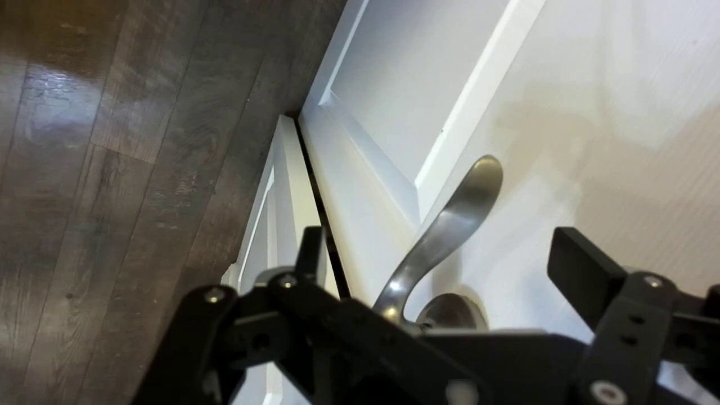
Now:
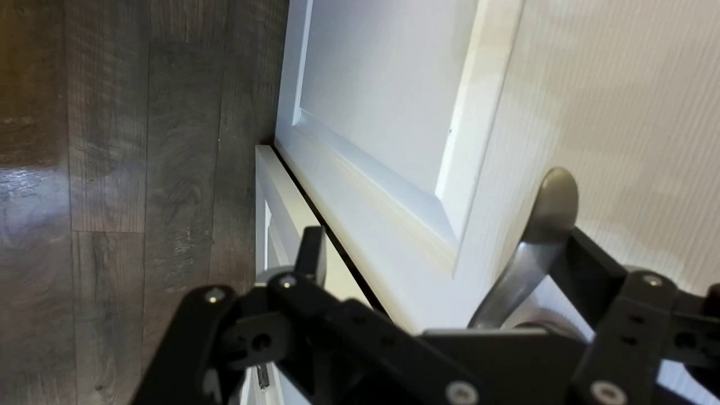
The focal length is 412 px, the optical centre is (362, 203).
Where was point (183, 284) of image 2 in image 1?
[175, 223]
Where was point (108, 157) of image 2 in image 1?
[143, 85]
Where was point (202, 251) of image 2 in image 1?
[202, 198]
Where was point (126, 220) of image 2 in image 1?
[141, 148]
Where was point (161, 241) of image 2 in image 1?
[167, 177]
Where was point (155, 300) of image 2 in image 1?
[145, 230]
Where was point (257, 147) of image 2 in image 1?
[281, 117]
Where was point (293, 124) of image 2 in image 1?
[320, 103]
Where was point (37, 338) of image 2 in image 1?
[27, 231]
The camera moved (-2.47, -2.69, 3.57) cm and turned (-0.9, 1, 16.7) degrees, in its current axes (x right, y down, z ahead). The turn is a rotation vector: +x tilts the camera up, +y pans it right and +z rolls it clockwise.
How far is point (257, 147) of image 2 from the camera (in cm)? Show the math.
In image 1: (281, 117)
Lens distortion: small
With the camera's turn undone = (281, 117) rotated by (0.9, -1, -16.7) degrees = (251, 138)
Parallax in y = 138 - 147 = -9 px, too small to triangulate
Depth by eye: about 100.9 cm
